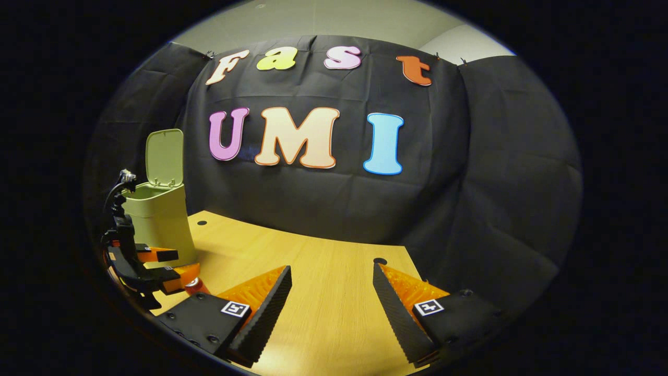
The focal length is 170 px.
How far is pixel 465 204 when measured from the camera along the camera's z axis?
0.603m

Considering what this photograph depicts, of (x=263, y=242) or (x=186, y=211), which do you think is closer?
(x=186, y=211)

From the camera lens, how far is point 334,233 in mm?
726

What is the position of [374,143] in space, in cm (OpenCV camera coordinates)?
(17.9, -26.9, 61.2)

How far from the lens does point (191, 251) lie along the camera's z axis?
1.258ft

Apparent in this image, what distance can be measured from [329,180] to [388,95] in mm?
504

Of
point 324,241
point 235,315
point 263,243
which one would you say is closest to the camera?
point 235,315

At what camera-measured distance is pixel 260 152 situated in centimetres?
66.7

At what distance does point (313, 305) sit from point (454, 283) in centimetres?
70.2

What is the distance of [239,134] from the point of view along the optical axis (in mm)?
655

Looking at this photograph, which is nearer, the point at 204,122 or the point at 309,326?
the point at 309,326

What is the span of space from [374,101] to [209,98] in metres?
0.882

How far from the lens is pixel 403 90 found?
21.84 inches

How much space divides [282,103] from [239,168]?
0.385m

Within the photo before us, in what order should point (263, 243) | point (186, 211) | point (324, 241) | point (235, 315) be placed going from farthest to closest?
point (324, 241) → point (263, 243) → point (186, 211) → point (235, 315)

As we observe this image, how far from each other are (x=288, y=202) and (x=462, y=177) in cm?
80.8

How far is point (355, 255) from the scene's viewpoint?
0.605 meters

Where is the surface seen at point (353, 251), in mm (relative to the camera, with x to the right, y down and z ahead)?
(95, 204, 628)

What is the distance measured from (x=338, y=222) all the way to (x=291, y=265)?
29.0 cm

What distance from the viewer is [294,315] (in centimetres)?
30.6

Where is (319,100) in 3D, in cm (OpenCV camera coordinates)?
(-4.0, -49.2, 59.7)

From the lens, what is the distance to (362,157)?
63.1 cm

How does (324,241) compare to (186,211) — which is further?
(324,241)
